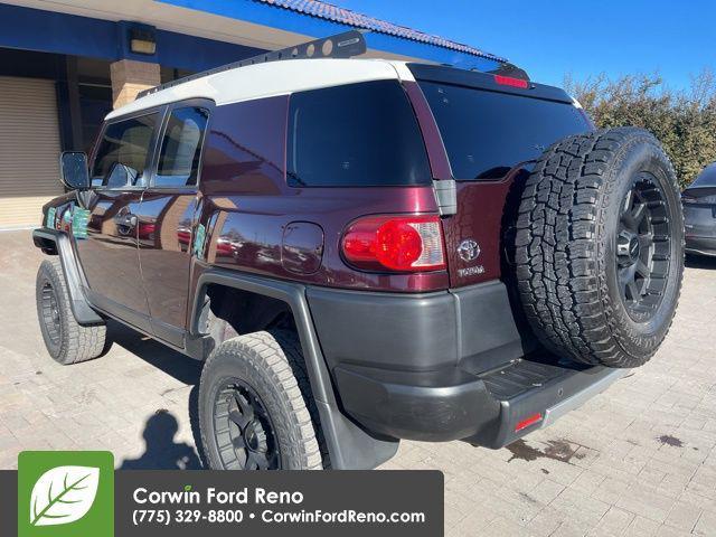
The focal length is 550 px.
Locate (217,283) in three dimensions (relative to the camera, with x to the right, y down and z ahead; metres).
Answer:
(-0.68, 0.07, 2.65)

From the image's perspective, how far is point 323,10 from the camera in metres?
9.80

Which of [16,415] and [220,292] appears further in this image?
[16,415]

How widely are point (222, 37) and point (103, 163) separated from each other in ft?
21.6

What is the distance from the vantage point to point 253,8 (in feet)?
27.0

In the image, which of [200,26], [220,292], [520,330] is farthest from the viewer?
[200,26]

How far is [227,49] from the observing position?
33.5ft

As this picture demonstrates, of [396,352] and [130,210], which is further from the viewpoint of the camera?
[130,210]

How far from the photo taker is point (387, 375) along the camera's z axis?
2006mm

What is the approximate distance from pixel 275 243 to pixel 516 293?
102cm

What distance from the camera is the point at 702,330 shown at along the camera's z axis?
541cm

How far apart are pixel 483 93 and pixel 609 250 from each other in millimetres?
937

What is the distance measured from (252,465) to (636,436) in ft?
7.64

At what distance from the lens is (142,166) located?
347 centimetres

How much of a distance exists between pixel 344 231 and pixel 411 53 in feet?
31.2

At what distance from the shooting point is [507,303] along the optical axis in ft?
7.38

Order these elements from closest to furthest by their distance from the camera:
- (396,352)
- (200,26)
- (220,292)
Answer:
(396,352) → (220,292) → (200,26)

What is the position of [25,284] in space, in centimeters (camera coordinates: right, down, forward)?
(-483, 24, 793)

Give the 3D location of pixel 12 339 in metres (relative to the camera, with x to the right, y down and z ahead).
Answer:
(-3.45, 0.71, 5.45)

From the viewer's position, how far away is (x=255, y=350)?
2.40 m

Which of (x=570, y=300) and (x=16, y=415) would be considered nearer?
(x=570, y=300)

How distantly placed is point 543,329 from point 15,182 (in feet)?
42.3

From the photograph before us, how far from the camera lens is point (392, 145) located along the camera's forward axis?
2068 millimetres
